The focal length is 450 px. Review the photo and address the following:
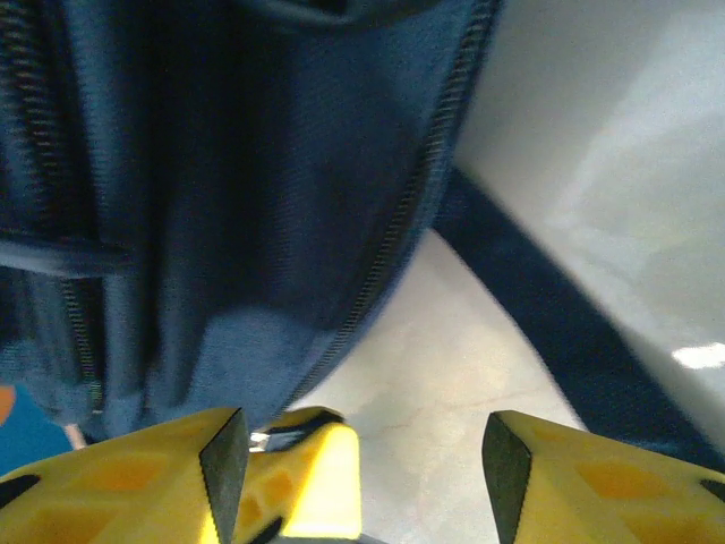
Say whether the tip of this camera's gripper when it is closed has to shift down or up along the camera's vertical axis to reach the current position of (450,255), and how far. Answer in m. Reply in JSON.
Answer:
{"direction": "up", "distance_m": 0.039}

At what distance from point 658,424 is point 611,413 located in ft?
0.035

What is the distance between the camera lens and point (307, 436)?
15.8 cm

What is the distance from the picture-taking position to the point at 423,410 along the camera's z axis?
18.2 centimetres

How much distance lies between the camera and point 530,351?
0.129 meters

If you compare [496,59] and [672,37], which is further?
[496,59]

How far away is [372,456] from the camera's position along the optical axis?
0.231m

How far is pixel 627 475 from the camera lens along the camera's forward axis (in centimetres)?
6.9

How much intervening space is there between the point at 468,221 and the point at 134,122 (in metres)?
0.087

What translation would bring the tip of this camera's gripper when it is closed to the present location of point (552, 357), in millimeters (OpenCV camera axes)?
(53, -10, 31)

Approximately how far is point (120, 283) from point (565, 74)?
0.110m

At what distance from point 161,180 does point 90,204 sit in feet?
0.049

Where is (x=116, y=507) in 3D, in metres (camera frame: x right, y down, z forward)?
(-0.032, 0.031, 0.058)

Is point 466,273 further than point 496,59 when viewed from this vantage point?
Yes

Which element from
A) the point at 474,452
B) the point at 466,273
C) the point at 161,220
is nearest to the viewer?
the point at 161,220

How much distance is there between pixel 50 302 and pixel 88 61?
0.188 ft

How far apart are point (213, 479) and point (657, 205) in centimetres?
10.1

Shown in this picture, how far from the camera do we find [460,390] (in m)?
0.159

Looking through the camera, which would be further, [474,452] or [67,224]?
[474,452]

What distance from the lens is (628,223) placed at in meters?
0.098

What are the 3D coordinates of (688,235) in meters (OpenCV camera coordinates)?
(0.067, -0.008, 0.090)

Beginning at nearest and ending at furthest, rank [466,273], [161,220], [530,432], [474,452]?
1. [530,432]
2. [161,220]
3. [466,273]
4. [474,452]

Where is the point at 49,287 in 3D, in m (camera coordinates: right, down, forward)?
(-0.071, 0.003, 0.101)

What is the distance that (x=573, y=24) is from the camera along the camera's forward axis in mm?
91

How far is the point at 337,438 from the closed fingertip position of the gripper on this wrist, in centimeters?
7.0

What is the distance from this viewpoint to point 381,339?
0.608 feet

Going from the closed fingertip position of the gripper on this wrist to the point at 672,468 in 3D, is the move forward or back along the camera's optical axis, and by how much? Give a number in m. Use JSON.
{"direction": "back", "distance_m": 0.027}
